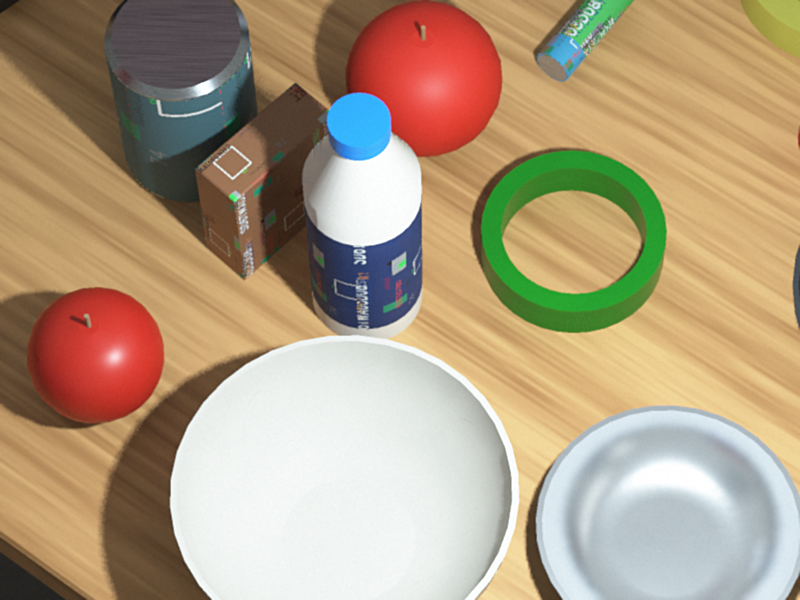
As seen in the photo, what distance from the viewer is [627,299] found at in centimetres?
144.2

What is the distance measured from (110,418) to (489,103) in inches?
10.25

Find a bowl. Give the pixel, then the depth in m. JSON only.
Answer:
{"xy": [669, 511], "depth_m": 1.404}

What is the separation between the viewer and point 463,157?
1.509 meters

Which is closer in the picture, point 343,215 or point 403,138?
point 343,215

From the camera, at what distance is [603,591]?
138.1cm

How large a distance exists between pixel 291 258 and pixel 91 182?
11.9cm

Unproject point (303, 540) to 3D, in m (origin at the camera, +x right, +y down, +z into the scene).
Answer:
(-0.048, 0.121, 1.399)

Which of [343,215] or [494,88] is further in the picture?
[494,88]

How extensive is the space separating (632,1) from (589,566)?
0.338m

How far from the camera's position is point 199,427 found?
1368mm

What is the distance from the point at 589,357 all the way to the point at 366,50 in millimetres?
199

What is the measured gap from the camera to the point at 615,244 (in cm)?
148.2

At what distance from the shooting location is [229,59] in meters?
1.410

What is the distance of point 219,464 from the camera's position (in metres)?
1.390

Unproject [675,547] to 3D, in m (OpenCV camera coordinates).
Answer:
(0.138, 0.124, 1.395)

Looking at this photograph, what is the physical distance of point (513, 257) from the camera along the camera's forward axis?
147.9cm
